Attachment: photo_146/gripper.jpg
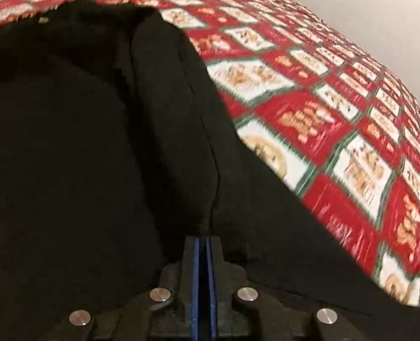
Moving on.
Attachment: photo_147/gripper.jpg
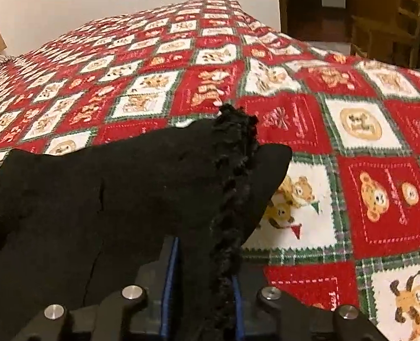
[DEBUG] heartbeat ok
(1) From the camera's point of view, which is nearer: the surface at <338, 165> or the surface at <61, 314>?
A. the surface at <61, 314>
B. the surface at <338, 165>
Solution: A.
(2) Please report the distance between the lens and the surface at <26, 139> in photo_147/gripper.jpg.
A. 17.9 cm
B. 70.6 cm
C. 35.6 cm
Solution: C.
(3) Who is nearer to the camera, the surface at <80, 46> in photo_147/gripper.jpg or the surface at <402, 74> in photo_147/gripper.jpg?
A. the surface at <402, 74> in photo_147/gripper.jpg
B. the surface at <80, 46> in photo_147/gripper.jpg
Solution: A.
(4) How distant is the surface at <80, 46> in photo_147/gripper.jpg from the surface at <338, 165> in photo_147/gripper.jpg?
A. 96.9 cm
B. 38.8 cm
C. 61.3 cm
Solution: A.
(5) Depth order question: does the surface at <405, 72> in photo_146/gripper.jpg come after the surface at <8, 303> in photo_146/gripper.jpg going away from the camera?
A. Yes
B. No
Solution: A.
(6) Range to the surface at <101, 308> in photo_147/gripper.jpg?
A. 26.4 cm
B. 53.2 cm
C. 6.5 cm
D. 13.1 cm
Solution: C.
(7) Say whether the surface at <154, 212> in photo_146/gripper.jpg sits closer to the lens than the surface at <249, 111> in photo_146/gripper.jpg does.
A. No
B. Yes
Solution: B.
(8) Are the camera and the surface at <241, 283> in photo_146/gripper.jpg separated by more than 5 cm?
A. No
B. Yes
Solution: B.
